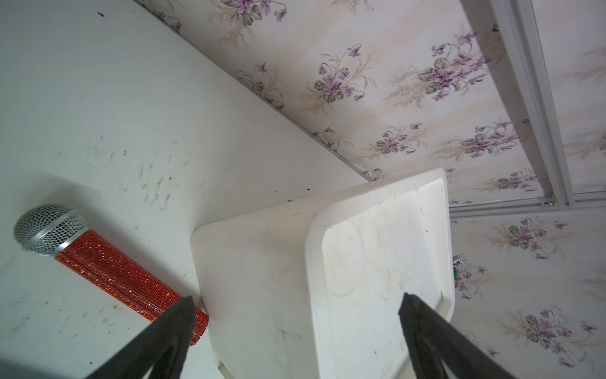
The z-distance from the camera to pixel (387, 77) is 40.6 cm.
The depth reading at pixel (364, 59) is 38.3 cm.
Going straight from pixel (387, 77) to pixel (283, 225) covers 38.7 cm.
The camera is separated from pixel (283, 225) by 14.2 cm.
